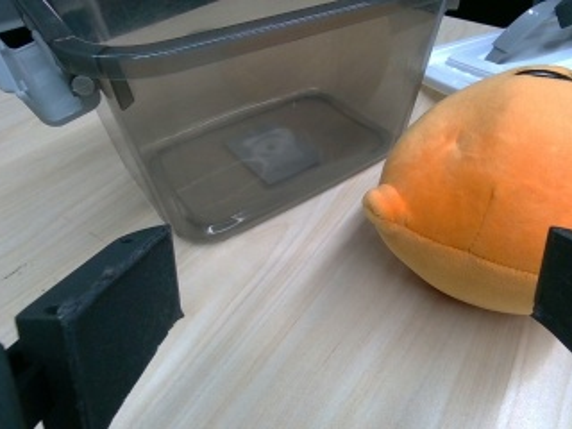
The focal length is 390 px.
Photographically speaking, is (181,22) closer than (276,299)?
No

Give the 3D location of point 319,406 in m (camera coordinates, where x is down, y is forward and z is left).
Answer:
(0.088, 0.175, -0.015)

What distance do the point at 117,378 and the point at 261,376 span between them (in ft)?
0.420

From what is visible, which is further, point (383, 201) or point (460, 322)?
point (460, 322)

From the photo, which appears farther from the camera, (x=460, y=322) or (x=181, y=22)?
(x=181, y=22)

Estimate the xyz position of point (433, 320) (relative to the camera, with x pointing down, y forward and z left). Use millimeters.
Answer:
(57, 201, -79)

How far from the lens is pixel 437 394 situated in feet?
0.574

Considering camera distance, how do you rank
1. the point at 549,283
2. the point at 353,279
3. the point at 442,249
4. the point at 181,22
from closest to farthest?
the point at 549,283, the point at 442,249, the point at 353,279, the point at 181,22

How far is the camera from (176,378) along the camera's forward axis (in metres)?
0.189

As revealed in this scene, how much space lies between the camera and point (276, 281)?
22.5 centimetres

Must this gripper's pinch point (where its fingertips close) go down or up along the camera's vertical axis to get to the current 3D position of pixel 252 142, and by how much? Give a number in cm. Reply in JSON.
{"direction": "up", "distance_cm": 4.6}

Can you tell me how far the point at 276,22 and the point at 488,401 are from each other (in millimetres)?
195

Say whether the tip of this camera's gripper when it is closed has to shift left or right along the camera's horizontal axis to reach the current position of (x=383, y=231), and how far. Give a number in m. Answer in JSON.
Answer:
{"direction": "right", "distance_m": 0.026}

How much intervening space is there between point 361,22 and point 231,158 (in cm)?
9.6

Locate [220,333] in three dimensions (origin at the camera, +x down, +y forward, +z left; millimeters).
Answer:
(62, 205, 33)

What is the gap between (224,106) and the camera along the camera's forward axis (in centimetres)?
18.7

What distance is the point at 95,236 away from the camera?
0.257m

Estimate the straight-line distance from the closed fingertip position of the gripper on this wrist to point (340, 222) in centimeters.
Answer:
14.5

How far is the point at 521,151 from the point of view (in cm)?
14.8

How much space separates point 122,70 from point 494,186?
0.150m

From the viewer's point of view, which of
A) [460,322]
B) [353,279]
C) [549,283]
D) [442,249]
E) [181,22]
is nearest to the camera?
[549,283]

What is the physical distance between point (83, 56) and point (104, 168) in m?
0.174

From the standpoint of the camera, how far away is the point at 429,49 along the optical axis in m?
0.246

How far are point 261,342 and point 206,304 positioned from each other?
1.55 inches

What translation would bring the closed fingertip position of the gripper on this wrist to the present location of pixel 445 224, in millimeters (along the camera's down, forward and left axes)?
(-2, 48, -47)

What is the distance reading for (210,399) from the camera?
7.14 inches

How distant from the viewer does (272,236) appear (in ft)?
0.821
